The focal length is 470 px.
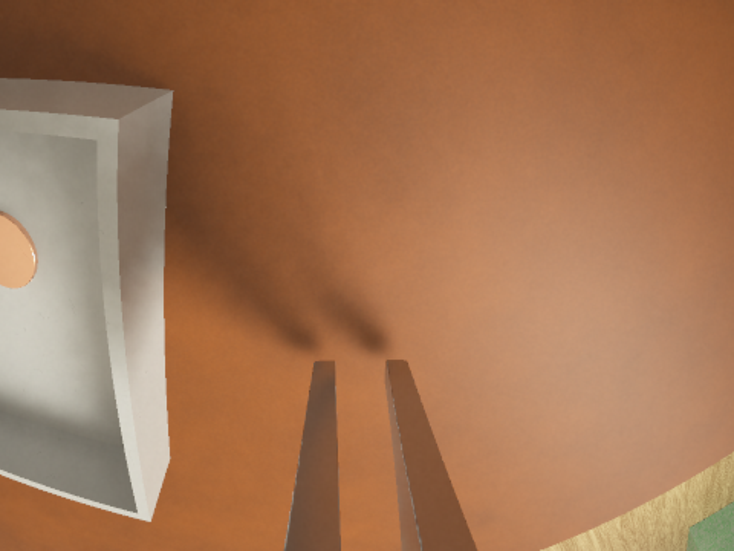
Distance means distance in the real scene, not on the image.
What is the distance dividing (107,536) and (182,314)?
0.585 ft

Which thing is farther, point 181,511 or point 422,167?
point 181,511

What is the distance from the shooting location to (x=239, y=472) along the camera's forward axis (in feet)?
0.54

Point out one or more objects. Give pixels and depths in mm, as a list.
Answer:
- tray (45,334): 124 mm
- coin (3,248): 105 mm

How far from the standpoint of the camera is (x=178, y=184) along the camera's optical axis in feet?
0.35

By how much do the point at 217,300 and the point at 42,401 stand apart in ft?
0.30

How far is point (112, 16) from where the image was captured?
0.271 ft

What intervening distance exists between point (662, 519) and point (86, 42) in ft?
7.78

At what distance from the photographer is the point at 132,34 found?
86mm

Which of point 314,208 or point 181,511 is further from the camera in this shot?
point 181,511

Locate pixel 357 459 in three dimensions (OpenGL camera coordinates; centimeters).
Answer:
(-0.3, -6.7, -16.2)

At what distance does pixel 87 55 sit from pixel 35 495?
22.3 centimetres

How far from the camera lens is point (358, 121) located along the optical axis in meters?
0.10

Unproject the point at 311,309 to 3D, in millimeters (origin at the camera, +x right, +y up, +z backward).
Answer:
(-15, -9, -126)

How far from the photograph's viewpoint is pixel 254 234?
114 millimetres

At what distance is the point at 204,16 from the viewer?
8.5 centimetres

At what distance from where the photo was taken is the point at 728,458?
141.5 centimetres

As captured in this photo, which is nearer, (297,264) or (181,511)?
(297,264)
